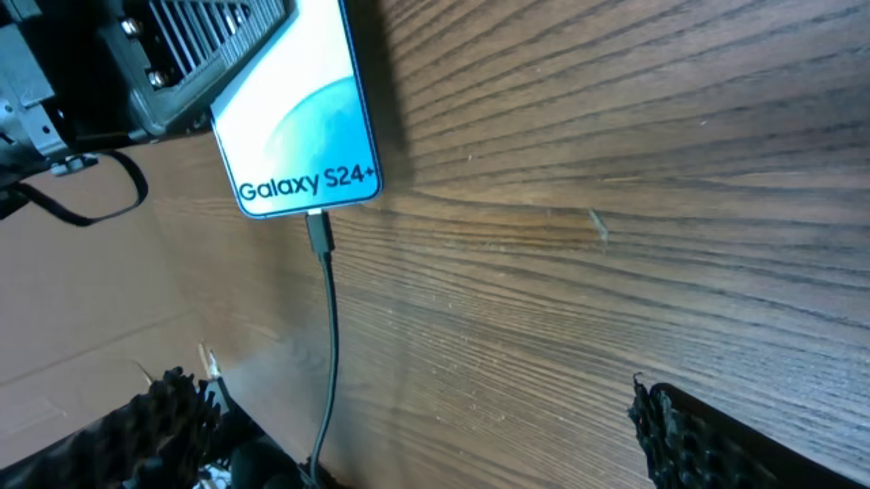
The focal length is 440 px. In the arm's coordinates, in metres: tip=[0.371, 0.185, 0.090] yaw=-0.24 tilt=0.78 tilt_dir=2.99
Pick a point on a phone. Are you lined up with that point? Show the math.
Phone: pixel (291, 124)
Going straight down, the gripper lands at: (628, 246)
Error right in the image ≈ -0.142 m
Error up in the image ≈ 0.027 m
Image right, in the arm's axes = (cos(yaw), sin(yaw)) = (cos(-0.24), sin(-0.24)) = (0.971, -0.238)
Image up, in the arm's axes = (-sin(yaw), cos(yaw)) = (0.238, 0.971)
Move = error right × image right + error up × image up = -0.142 × (0.971, -0.238) + 0.027 × (0.238, 0.971) = (-0.131, 0.060) m
Goal = tip + move = (0.371, 0.185) + (-0.131, 0.060) = (0.240, 0.245) m
Length of the move = √((-0.131)² + 0.060²) = 0.144 m
Lined up (within 0.02 m)? 0.144 ≥ 0.02, so no
